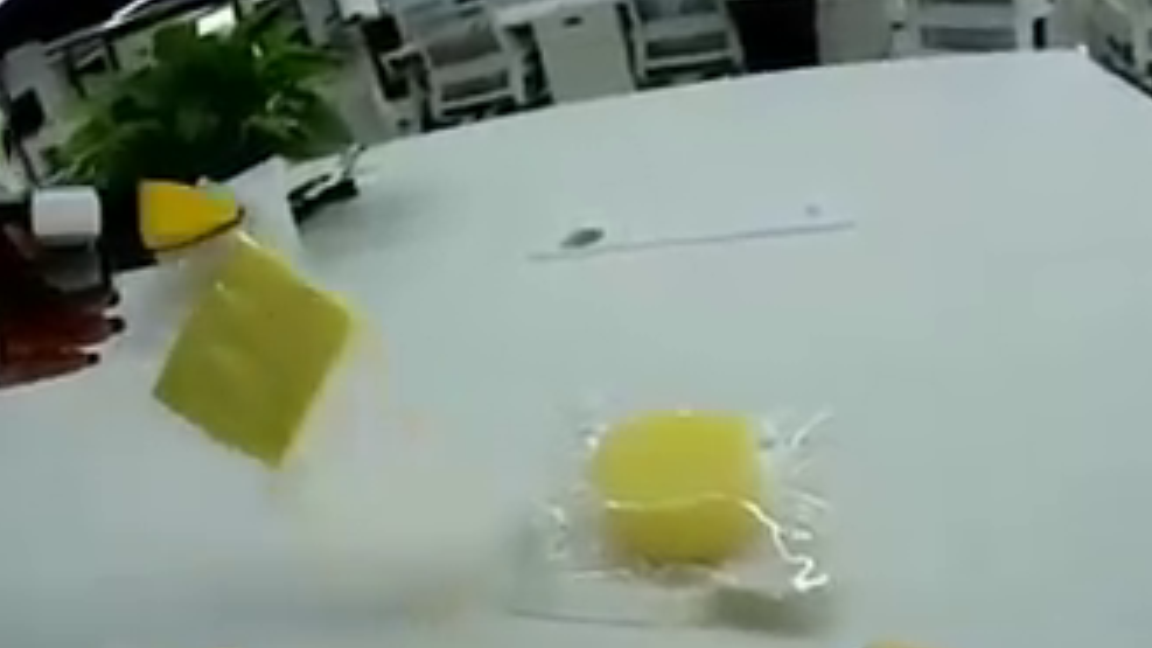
(1) In a y-up frame laid over the photo, is the y component of the offset vector from the square yellow block at (257, 352) toward the round yellow silicone block at (670, 474) negative or positive?
Solution: Negative
(2) If the arm must grab whichever item is horizontally nearer the right edge of the image, which does it take, the round yellow silicone block at (670, 474) or the square yellow block at (257, 352)?
Solution: The round yellow silicone block
(3) Which side of the square yellow block at (257, 352) do I nudge, left or right, so it ends up farther from the middle of the image?
Solution: Right
